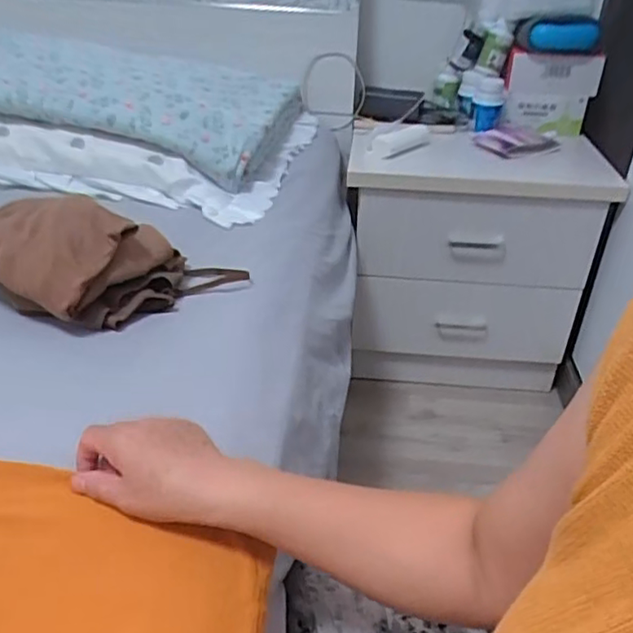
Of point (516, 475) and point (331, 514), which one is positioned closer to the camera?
point (516, 475)

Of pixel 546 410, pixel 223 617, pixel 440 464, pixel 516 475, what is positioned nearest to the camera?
pixel 516 475

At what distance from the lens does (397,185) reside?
3.514 ft

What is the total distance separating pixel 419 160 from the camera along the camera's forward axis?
112.1cm

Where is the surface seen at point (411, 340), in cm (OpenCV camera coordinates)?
(19.7, 5.0, 124.1)

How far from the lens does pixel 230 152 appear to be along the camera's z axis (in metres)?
0.924

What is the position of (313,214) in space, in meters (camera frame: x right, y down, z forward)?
(-0.005, -0.160, 0.953)

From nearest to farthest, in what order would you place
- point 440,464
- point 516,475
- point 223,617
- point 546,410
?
point 516,475 < point 223,617 < point 440,464 < point 546,410

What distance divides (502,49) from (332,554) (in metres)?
1.101

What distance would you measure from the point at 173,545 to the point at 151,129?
0.669m

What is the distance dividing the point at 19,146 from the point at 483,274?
2.667ft

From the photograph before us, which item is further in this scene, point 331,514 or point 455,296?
point 455,296

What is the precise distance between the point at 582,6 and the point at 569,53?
8.1 centimetres

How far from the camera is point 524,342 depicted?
1.232 m

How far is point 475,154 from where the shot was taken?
3.814ft

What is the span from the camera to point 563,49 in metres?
1.155

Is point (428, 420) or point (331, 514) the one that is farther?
point (428, 420)

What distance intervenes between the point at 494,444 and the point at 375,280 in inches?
15.81

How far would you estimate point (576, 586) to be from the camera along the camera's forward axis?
239 mm

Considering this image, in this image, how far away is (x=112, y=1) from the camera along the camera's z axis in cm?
117.7

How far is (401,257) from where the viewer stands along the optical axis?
1125mm

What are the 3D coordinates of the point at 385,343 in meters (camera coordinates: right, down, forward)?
(0.144, 0.056, 1.250)

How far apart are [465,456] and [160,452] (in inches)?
33.49
